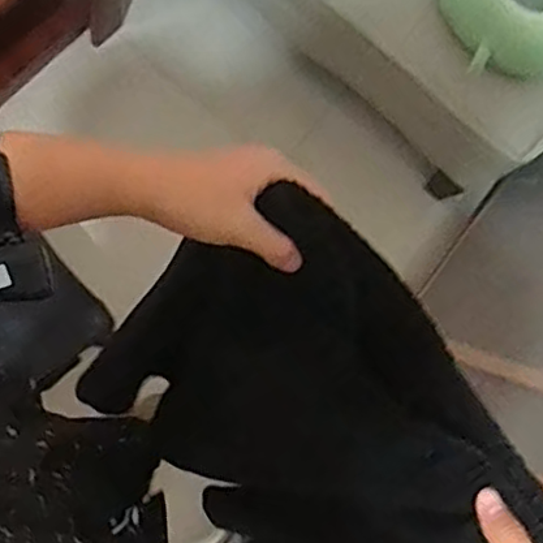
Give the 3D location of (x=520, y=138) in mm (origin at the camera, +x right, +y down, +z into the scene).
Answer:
(398, -211, 1232)

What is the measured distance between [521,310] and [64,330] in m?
0.757

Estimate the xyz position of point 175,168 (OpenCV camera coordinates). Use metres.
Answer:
(-0.056, -0.059, 0.435)

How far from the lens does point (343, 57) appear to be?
1.477 meters

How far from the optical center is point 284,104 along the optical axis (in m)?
1.535

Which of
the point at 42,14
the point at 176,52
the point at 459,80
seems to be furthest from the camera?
the point at 176,52

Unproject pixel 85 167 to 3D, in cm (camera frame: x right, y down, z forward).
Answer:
(-10.4, -5.8, 41.9)

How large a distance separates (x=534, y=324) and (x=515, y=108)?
0.348 m

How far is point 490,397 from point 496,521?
2.395ft

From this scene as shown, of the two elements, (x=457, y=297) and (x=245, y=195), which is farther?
(x=457, y=297)

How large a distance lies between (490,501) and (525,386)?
72.2cm

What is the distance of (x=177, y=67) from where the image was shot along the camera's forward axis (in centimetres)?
151.6

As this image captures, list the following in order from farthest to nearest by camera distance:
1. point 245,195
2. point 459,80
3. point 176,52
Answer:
point 176,52 > point 459,80 > point 245,195

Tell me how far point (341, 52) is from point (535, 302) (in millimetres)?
599

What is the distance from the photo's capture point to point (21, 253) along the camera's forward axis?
1.368 ft

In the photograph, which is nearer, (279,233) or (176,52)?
(279,233)

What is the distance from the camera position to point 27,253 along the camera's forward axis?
0.418m

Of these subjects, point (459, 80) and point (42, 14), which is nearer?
point (459, 80)

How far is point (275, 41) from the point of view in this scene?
1.486m

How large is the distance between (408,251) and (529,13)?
20.40 inches

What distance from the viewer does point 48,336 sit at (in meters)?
1.157

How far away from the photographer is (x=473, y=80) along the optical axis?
1207 millimetres

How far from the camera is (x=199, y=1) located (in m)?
1.457
